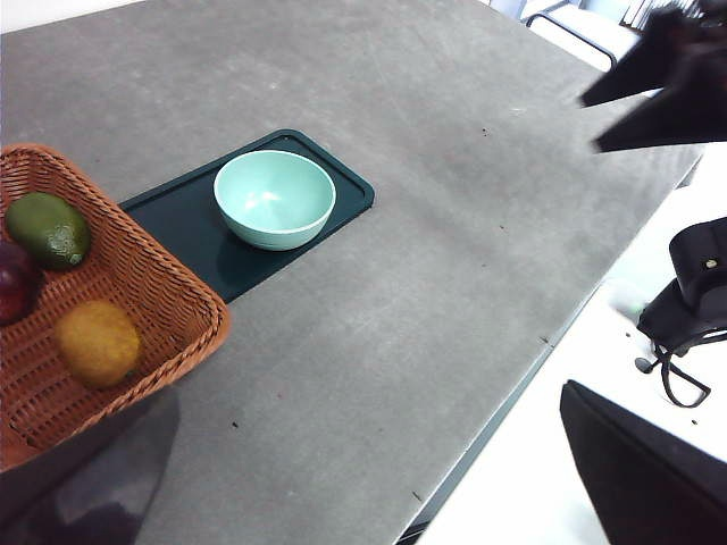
Operator: Scanning the photo bottom row first and moving up, which gets encountered later, the green fruit at pixel x=49, y=227 or the golden oval fruit?
Robot: the green fruit
Operator: Which direction, left or right, in the camera's frame, would you tell someone to slide the gripper so it sits level with the golden oval fruit side to side?
Robot: left
Operator: After a top-bottom mirror of this image, would the golden oval fruit sit in the right or left half?
Robot: left
